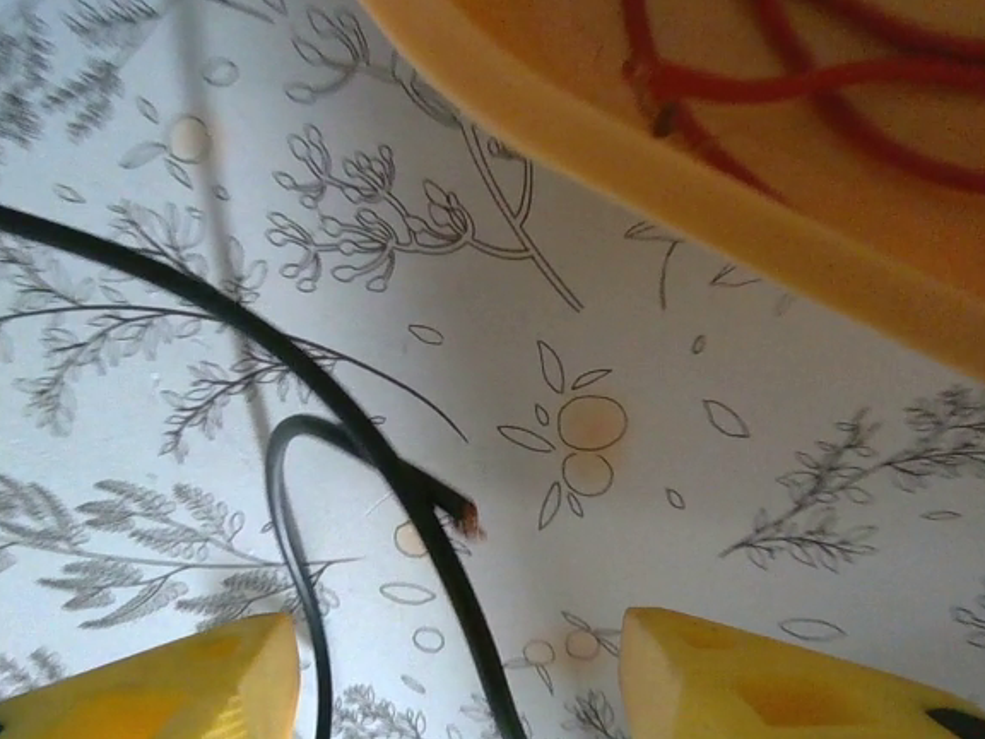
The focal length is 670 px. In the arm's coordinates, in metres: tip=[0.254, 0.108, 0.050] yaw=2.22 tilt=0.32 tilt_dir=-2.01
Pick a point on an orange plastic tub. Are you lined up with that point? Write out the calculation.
Orange plastic tub: at (893, 248)
Going straight down, the gripper lands at: (487, 535)
Error right in the image ~ 0.068 m
Error up in the image ~ 0.054 m
Image right, in the arm's axes = (cos(yaw), sin(yaw)) = (cos(2.22), sin(2.22)) = (-0.605, 0.797)
Image up, in the arm's axes = (-sin(yaw), cos(yaw)) = (-0.797, -0.605)
Move = error right * image right + error up * image up = 0.068 * (-0.605, 0.797) + 0.054 * (-0.797, -0.605) = (-0.084, 0.022) m
New position = tip + move = (0.254, 0.108) + (-0.084, 0.022) = (0.170, 0.130) m
Distance to move = sqrt((-0.084)**2 + 0.022**2) = 0.087 m
Lined up (within 0.02 m)? 0.087 >= 0.02, so no
